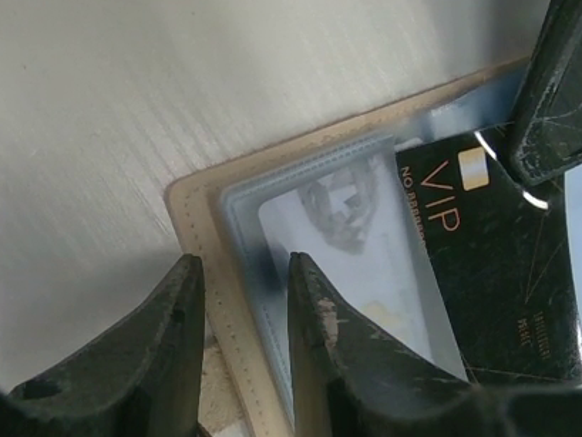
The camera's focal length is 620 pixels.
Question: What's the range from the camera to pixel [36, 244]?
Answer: 135 mm

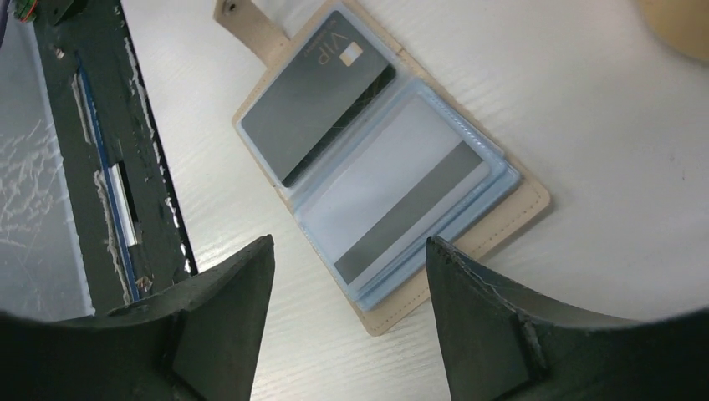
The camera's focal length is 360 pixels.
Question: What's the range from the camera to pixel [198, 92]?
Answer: 248 mm

